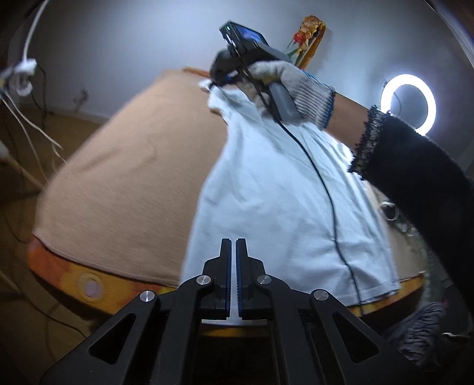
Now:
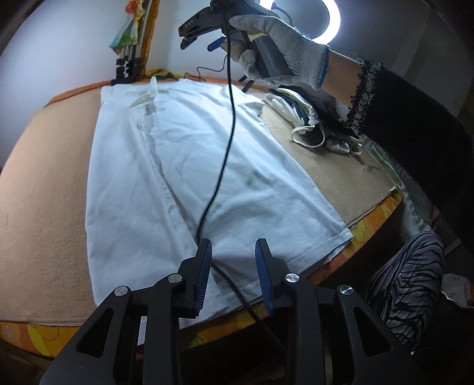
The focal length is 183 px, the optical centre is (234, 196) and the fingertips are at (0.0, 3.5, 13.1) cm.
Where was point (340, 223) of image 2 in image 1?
[394, 277]
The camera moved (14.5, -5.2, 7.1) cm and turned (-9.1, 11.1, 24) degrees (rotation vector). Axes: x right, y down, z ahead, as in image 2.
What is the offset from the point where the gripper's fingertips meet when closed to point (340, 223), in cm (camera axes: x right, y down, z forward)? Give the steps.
Same point in image 1: (394, 277)
Lens distortion: large, but it mostly cancels out here
Corrected for the turn = (394, 277) rotated by (9.1, -11.1, -24) degrees = (347, 184)
Shift in y = 184 - 223 = -39 px
Pixels from centre = 184 - 196 = -12 px
Depth = (focal length * move down - pixels from centre * move ahead) / shift = (183 * (-5.2) - (-12) * 7.1) / (-39) = (-951.6 - (-85.2)) / (-39) = -866.4 / (-39) = 22.2 cm
Right of the camera: about 14.8 cm
Down from the camera: about 3.7 cm
Offset = (right, down, depth) - fingertips = (14.8, 3.7, 22.2) - (0.0, 3.5, 13.1) = (14.8, 0.2, 9.1) cm
Between the fingers? no
